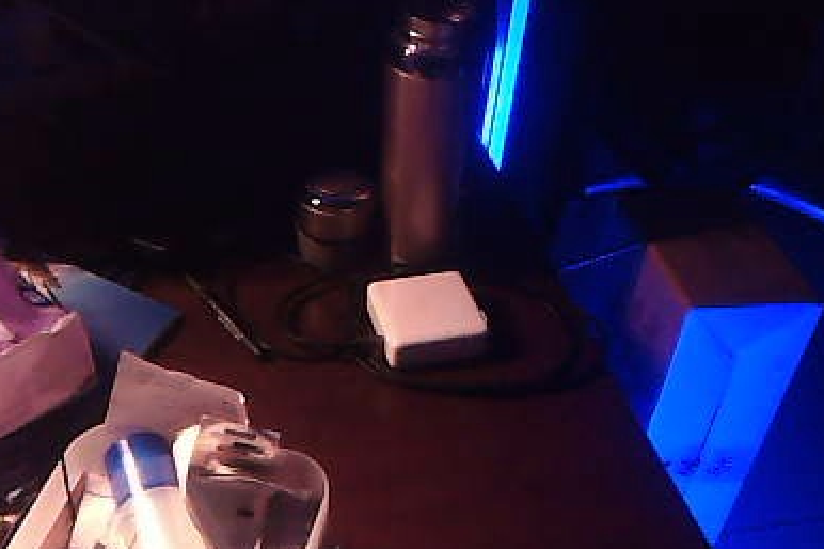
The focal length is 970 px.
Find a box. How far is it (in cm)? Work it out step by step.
Location: (720, 315)
Edge pixels: (621, 332), (778, 405)
Size in pixels = √((778 - 621)² + (405 - 332)²) = 173 px
Actual size ≈ 14.9 cm
Depth = focal length × actual size / size in pixels = 970 × 14.9 / 173 = 83.5 cm
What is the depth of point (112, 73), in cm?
99.5
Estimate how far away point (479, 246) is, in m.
0.857
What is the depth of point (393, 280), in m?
0.769
